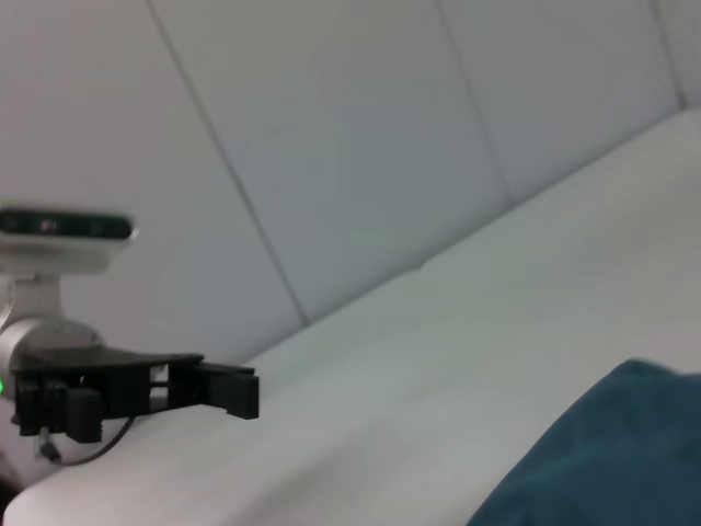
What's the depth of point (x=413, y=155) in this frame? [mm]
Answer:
971mm
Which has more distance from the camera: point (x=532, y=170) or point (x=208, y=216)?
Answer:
Point (x=532, y=170)
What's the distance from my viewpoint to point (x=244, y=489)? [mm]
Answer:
580mm
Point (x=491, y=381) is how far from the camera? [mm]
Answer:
572mm
